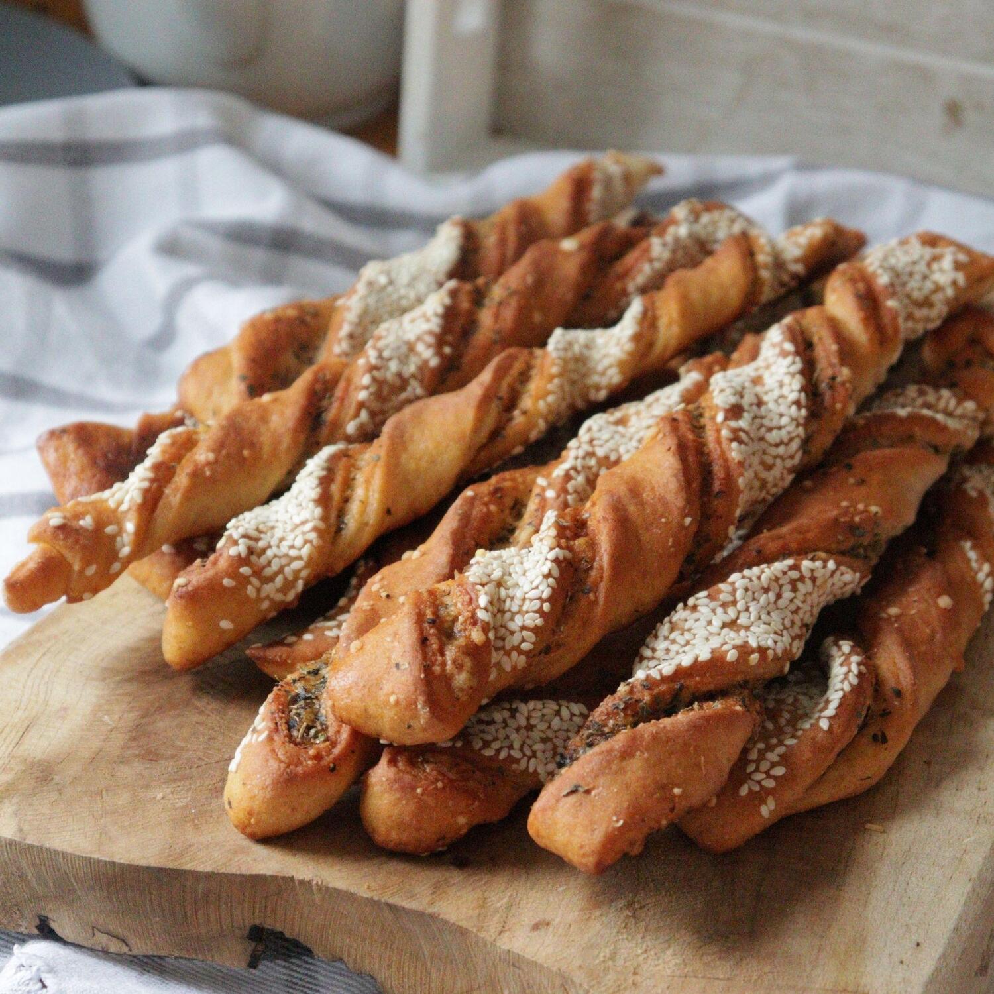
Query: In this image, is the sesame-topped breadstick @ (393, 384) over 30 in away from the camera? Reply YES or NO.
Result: NO
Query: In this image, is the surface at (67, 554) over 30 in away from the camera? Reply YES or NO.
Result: NO
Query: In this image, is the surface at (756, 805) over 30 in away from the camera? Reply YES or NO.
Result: NO
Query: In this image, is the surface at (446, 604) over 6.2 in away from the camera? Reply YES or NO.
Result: YES
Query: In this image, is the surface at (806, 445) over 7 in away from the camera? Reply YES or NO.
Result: YES
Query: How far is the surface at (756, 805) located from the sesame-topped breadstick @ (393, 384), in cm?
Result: ~12.1 cm
